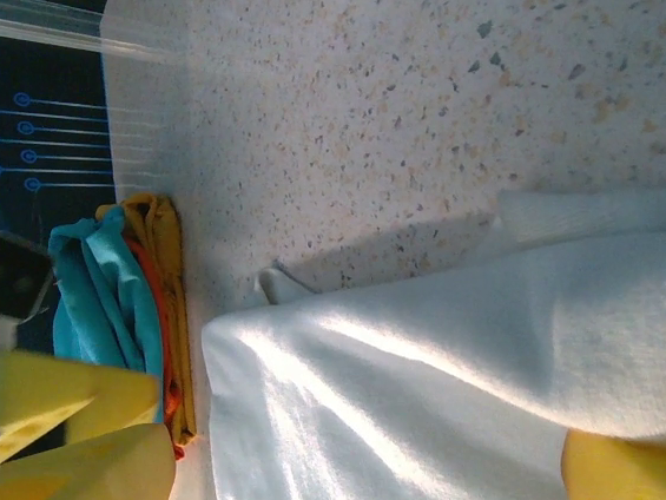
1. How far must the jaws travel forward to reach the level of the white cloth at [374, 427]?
3.6 cm
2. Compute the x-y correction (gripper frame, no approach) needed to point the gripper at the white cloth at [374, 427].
0.2 cm right / 3.0 cm down
